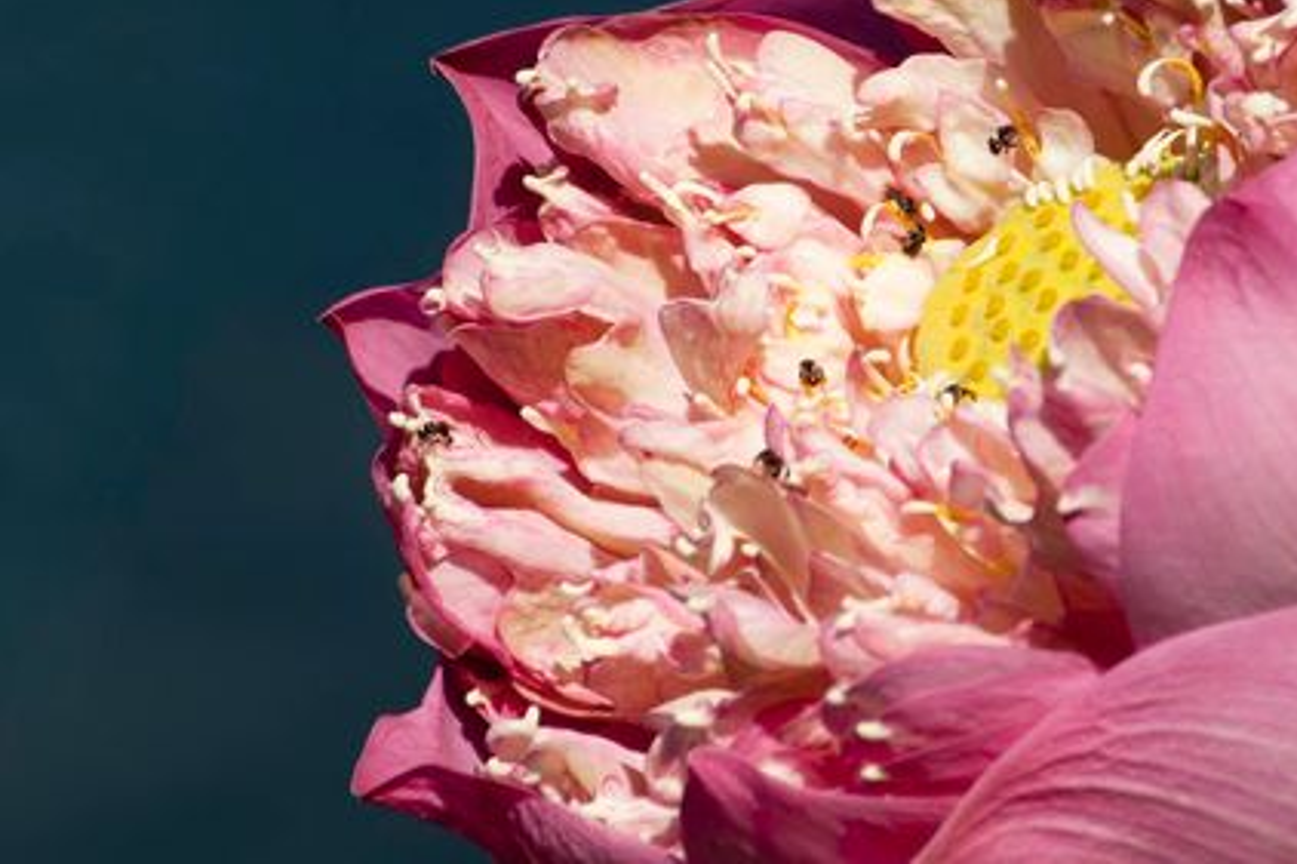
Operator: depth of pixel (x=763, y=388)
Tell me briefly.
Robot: Measured from the camera, pixel (x=763, y=388) is 23.3 inches away.
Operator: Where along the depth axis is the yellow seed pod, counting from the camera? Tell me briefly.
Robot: The range from the camera to the yellow seed pod is 22.8 inches.
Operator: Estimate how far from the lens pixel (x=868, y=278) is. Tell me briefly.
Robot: The z-distance from the camera to pixel (x=868, y=278) is 23.5 inches.
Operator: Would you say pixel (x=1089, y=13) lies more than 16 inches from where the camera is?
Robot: yes
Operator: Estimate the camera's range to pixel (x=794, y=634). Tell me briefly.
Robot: Pixel (x=794, y=634) appears at a camera distance of 20.6 inches.
